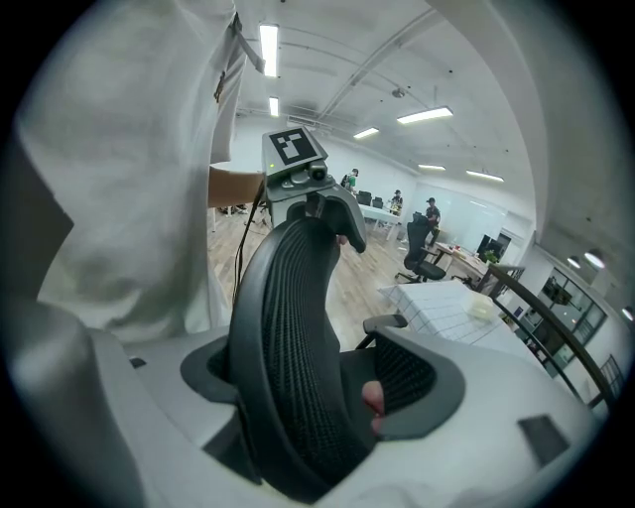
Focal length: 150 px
Operator: Please report the distance between the lens and the spot at (x=397, y=236).
Options: 3.5 ft | 7.4 ft | 15.7 ft | 1.7 ft
Robot: 15.7 ft
Operator: Depth reading at the spot at (x=254, y=121)?
Options: 12.6 ft | 21.1 ft
Robot: 12.6 ft
Operator: Looking at this photo, what's the depth of the spot at (x=436, y=136)?
Options: 15.9 ft | 10.7 ft | 23.6 ft | 35.0 ft
Robot: 10.7 ft
